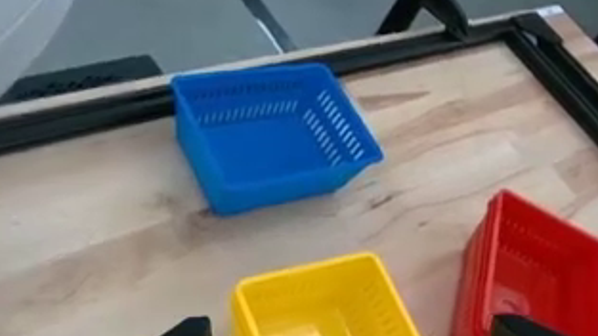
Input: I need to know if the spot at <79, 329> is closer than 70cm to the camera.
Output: Yes.
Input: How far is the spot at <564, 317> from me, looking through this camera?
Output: 53.4cm.
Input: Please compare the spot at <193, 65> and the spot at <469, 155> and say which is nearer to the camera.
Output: The spot at <469, 155>.
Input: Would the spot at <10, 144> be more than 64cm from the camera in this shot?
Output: No.
